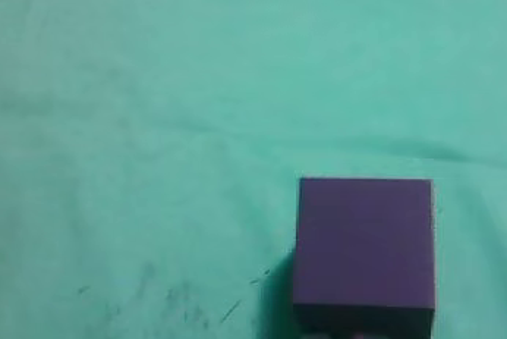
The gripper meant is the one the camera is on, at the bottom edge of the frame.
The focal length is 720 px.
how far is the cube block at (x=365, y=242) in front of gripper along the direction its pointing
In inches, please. 5.6 in
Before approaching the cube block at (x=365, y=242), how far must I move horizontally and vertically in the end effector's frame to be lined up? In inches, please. right 0.5 in, then down 2.5 in
